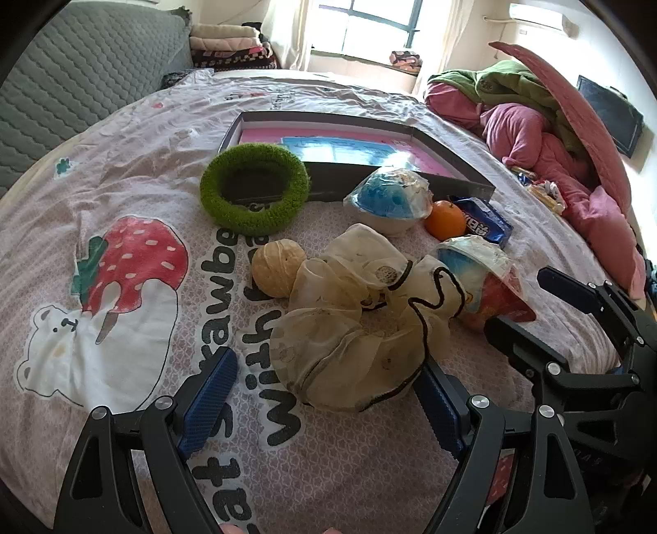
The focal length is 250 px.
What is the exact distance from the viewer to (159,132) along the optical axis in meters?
0.283

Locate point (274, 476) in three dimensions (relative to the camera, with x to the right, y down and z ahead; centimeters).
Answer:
(-2.1, 8.2, 8.2)

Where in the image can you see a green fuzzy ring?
(255, 187)

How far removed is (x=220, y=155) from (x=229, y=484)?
0.196m

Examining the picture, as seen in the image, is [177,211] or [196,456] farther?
[177,211]

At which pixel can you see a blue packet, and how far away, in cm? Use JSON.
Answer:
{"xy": [485, 224], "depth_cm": 18.8}

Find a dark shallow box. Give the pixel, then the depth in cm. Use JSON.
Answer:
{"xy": [328, 175], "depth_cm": 19.7}

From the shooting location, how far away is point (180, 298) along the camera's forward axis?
0.421 feet

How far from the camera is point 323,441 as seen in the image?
9.4 cm

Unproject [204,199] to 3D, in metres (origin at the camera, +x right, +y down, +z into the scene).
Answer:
(-0.083, -0.057, 0.156)

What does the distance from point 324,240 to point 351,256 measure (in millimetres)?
64

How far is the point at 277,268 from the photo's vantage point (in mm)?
133

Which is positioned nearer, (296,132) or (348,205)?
(348,205)

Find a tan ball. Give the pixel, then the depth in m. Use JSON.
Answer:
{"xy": [277, 267], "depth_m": 0.133}

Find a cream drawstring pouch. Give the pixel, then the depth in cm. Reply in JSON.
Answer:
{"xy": [361, 329], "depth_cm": 10.2}

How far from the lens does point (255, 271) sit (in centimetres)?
13.6

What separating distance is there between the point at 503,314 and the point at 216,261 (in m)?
0.175

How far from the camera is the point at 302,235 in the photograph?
173mm

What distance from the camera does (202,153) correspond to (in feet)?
0.818

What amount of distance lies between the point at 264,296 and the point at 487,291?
12.7 cm

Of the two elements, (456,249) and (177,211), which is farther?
(177,211)

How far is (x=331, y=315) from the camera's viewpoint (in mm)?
103
